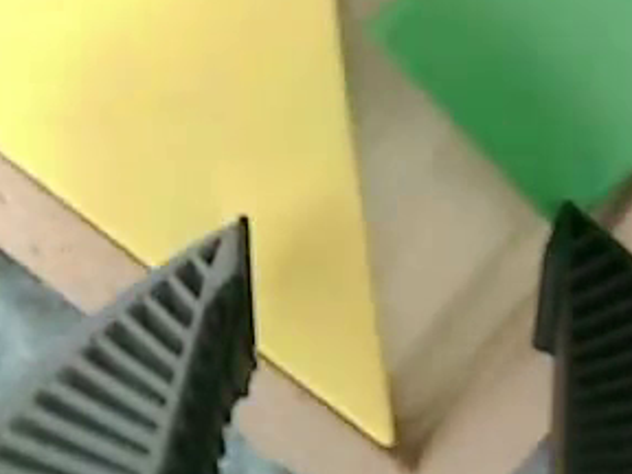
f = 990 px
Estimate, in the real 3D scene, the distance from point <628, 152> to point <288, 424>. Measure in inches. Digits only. 2.2
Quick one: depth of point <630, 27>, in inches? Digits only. 4.6
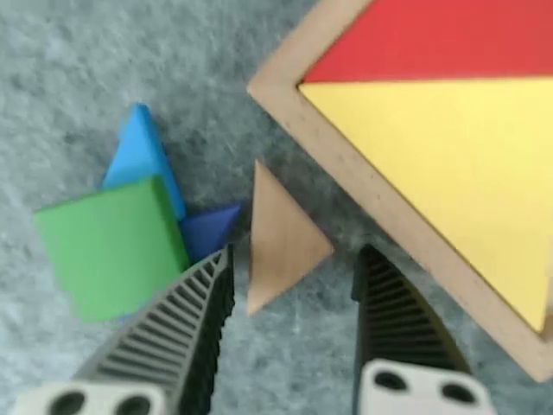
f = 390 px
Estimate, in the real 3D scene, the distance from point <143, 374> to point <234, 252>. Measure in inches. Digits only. 2.0
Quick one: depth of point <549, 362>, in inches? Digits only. 4.5
